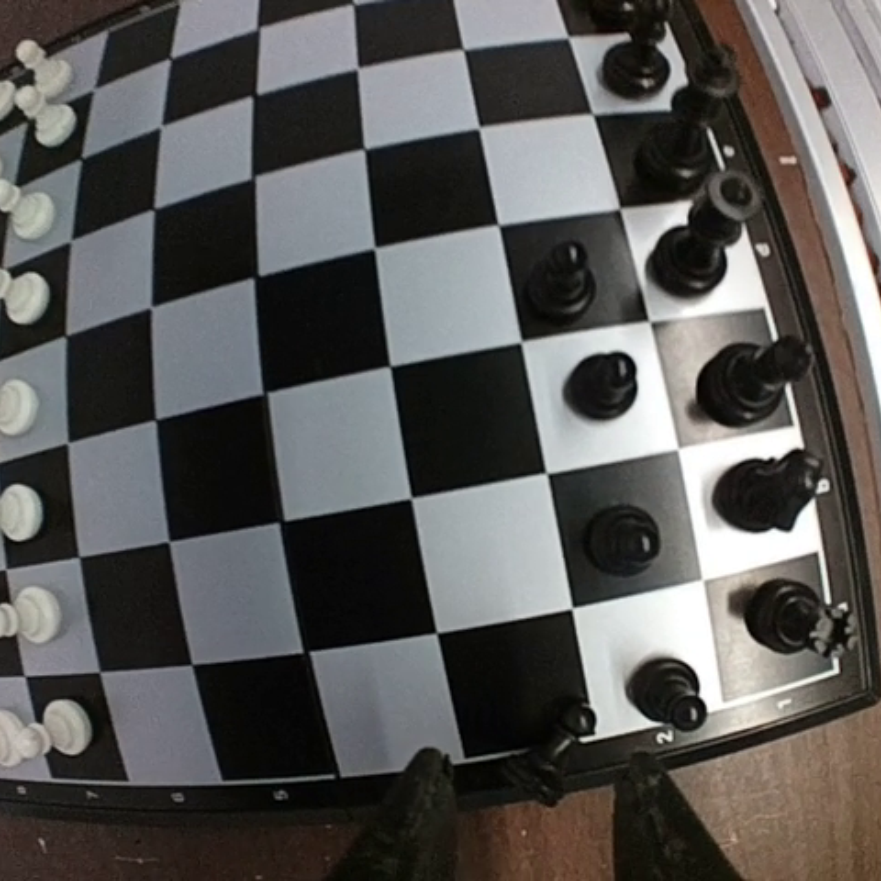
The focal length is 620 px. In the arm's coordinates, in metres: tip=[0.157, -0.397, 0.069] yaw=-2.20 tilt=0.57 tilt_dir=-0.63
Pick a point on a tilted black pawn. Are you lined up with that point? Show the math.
Tilted black pawn: pixel (549, 744)
Going straight down, the gripper lands at: (535, 713)
Offset right in the image ≈ 0.003 m
Offset up in the image ≈ -0.005 m
Image right, in the arm's axes = (cos(yaw), sin(yaw)) = (cos(-2.20), sin(-2.20)) = (-0.589, -0.808)
Image up, in the arm's axes = (-sin(yaw), cos(yaw)) = (0.808, -0.589)
Move = offset right × image right + offset up × image up = 0.003 × (-0.589, -0.808) + (-0.005) × (0.808, -0.589) = (-0.006, 0.001) m
New position = tip + move = (0.157, -0.397) + (-0.006, 0.001) = (0.151, -0.396) m
Distance to move = √((-0.006)² + 0.001²) = 0.006 m
Lined up (within 0.02 m)? 0.006 < 0.02, so yes
